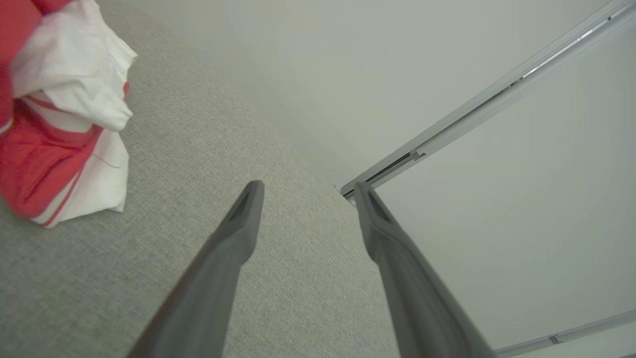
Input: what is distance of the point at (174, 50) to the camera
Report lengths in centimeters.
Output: Around 32.8 centimeters
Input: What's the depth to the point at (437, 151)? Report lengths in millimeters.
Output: Around 684 millimeters
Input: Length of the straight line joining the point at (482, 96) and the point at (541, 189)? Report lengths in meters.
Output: Around 0.341 meters
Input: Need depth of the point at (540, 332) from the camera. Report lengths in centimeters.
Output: Around 91.7 centimeters
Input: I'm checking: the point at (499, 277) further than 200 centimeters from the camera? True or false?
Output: False
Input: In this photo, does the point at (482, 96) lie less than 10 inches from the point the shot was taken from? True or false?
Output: False
